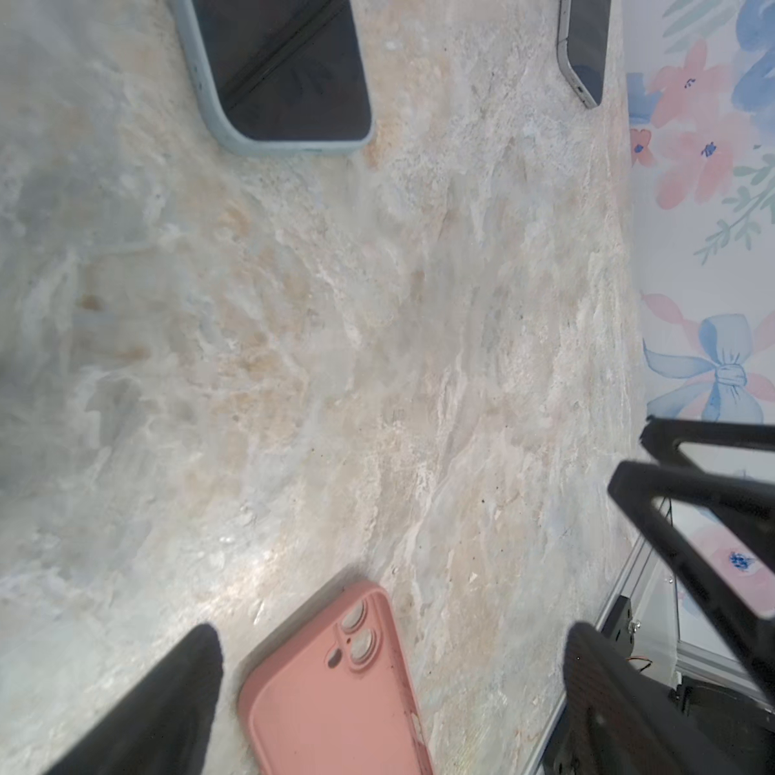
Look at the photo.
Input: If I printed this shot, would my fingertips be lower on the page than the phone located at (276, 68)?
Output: yes
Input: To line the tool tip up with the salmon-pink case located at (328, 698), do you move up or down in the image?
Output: down
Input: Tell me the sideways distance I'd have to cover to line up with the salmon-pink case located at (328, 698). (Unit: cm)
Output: 2.8 centimetres to the left
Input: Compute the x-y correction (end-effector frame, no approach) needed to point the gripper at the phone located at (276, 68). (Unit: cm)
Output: 3.9 centimetres to the left; 11.7 centimetres up
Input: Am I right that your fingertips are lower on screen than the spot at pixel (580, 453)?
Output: yes
